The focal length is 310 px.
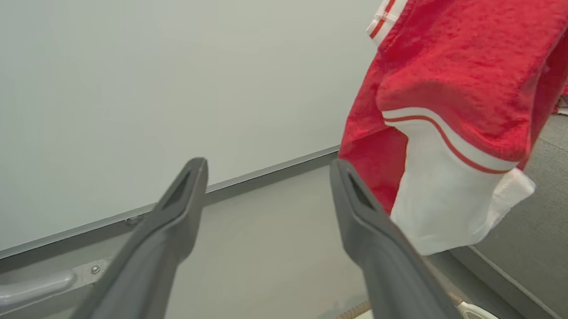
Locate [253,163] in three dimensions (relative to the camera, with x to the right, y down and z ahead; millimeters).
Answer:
(-70, 9, 712)

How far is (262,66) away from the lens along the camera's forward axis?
0.590m

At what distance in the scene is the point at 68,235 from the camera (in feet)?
1.859

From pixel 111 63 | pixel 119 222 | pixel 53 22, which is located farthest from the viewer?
pixel 119 222

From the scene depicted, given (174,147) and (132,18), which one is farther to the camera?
(174,147)

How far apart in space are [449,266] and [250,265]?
37.9 cm

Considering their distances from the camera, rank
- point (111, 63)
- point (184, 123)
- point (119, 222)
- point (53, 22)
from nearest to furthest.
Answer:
1. point (53, 22)
2. point (111, 63)
3. point (184, 123)
4. point (119, 222)

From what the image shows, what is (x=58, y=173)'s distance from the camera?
49.2 centimetres

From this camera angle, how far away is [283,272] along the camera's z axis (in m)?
0.599

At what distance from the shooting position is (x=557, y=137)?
0.429 meters

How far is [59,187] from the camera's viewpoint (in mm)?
506

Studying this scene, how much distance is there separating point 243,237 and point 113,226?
286mm

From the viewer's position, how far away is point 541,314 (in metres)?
0.454

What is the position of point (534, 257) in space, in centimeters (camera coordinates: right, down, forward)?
(34.2, 13.4, 44.4)

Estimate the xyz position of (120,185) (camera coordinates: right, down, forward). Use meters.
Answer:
(-0.307, 0.049, 0.565)

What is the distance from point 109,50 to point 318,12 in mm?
376

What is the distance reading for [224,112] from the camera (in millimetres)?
600

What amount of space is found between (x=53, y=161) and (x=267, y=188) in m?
0.458

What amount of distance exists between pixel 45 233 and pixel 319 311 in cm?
51.3

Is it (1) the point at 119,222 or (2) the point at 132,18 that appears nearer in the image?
(2) the point at 132,18

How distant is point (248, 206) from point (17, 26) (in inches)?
20.92

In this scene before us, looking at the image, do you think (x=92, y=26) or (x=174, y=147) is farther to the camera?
(x=174, y=147)

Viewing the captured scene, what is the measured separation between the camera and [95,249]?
1.967 feet
